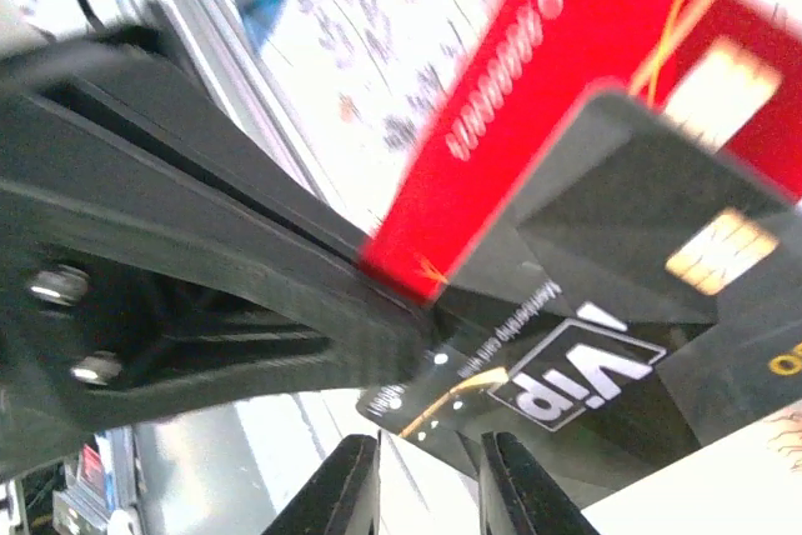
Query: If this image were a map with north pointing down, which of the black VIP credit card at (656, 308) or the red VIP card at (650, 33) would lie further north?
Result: The black VIP credit card
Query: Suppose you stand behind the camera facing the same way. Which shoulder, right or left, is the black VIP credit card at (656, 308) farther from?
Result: Left
